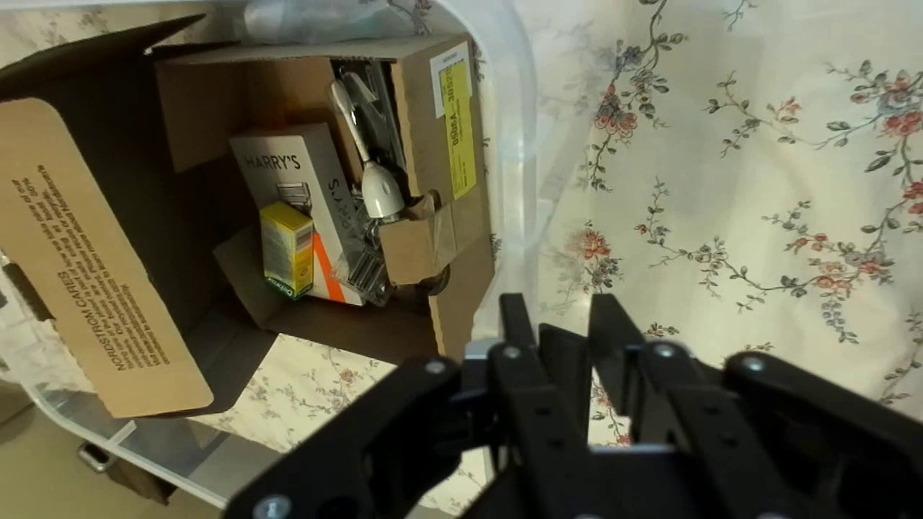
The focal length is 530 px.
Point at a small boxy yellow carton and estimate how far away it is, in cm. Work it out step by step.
Location: (284, 248)
Opposite edges: (285, 203), (292, 298)
Apparent size = √((292 - 285)² + (298 - 203)²) = 95 px
True size ≈ 10.6 cm
Distance from the camera = focal length × true size / apparent size = 530 × 10.6 / 95 = 59.1 cm
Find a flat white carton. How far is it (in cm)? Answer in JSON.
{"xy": [277, 162], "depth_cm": 51.9}
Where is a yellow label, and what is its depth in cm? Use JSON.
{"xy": [459, 137], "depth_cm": 42.7}
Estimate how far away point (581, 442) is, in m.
0.088
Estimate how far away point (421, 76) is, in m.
0.369
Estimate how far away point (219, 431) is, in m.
0.963
